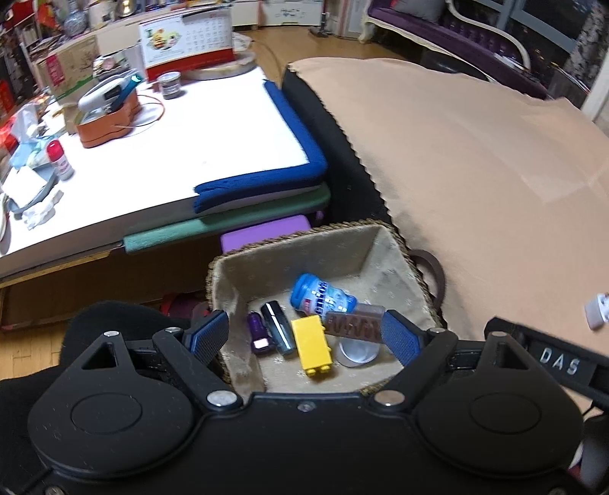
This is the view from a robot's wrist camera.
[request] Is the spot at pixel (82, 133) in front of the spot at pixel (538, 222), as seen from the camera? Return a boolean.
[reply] false
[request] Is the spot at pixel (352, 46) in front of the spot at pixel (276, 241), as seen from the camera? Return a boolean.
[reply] false
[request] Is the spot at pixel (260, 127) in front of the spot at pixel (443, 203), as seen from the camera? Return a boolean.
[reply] false
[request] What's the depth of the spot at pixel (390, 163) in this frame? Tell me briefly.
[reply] 35.9 centimeters.
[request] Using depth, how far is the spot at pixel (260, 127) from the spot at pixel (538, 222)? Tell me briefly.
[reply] ~48.7 centimeters
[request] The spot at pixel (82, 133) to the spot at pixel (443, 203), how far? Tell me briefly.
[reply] I get 66.2 centimeters.
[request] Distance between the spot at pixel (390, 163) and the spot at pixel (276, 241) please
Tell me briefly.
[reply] Around 18.5 centimeters, point to point.
